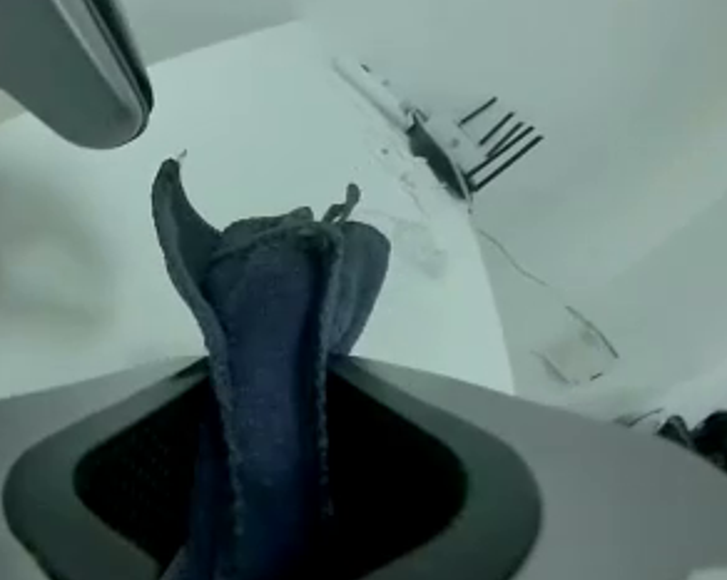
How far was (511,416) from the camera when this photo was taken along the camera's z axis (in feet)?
0.263

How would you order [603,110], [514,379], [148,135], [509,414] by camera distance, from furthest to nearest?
1. [514,379]
2. [603,110]
3. [148,135]
4. [509,414]

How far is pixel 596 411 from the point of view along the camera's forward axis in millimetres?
1567

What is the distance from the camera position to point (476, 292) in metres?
0.608

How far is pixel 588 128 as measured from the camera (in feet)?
3.077

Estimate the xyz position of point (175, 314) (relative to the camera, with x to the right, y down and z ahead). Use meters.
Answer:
(-0.110, 0.019, 0.212)

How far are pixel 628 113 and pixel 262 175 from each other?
107.5 centimetres

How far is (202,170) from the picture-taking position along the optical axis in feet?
0.928

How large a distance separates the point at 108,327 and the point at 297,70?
1.812ft

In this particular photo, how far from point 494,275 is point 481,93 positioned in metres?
0.500

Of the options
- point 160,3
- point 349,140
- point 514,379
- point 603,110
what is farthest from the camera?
point 514,379

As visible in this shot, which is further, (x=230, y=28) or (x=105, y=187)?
(x=230, y=28)

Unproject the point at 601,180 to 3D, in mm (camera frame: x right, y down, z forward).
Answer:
(720, -282, 1041)

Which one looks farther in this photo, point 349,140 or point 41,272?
point 349,140

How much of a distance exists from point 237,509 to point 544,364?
1.407 metres

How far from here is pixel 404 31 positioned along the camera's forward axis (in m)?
0.785

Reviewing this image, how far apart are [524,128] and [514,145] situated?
0.148 metres

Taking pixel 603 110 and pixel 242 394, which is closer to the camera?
pixel 242 394

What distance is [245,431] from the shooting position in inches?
3.76

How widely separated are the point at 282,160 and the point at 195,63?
6.25 inches

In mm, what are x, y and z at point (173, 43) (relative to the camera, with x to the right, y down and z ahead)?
(-519, -666, 796)

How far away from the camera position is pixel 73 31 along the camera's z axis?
0.054 metres

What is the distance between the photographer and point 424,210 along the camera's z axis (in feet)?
2.076
